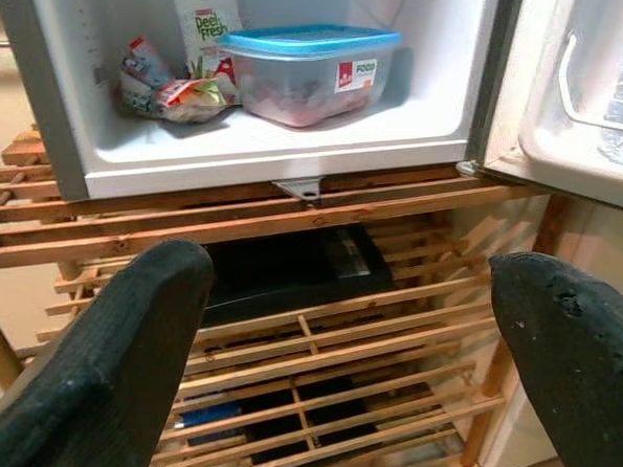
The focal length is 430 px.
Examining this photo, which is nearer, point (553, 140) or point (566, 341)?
point (566, 341)

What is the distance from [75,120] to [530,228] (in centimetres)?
49.2

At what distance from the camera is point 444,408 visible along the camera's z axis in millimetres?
732

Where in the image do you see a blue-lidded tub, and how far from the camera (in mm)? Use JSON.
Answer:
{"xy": [307, 71], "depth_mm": 406}

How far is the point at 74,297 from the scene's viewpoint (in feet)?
1.898

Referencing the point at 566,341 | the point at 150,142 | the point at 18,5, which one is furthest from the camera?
the point at 150,142

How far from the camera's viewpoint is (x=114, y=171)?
37.0 cm

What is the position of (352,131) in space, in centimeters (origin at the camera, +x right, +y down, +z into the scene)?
(4.4, -10.9, 44.9)

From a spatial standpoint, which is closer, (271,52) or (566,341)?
(566,341)

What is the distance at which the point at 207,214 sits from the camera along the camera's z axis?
1.178 ft

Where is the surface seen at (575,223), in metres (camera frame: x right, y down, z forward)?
(0.287, -0.011, 0.455)

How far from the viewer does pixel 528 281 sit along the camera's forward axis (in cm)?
8.3

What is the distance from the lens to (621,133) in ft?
0.929

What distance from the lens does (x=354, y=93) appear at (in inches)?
18.30

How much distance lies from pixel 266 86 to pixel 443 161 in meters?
0.199

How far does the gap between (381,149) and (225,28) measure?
9.08 inches

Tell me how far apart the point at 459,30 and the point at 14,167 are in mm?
464

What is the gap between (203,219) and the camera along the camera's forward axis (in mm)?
360
